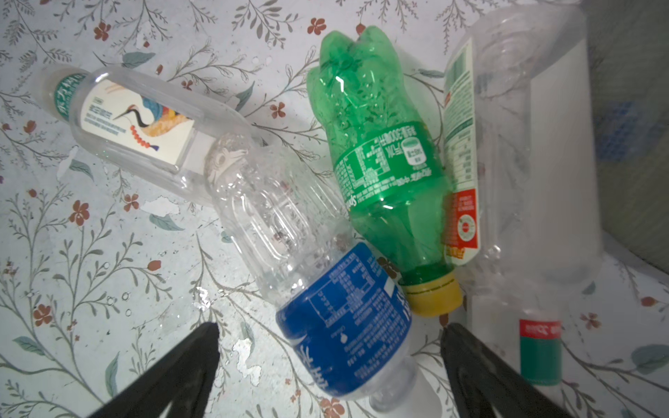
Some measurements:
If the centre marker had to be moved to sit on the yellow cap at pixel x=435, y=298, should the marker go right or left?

right

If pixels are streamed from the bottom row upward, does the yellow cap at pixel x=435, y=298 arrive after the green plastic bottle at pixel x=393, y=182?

no

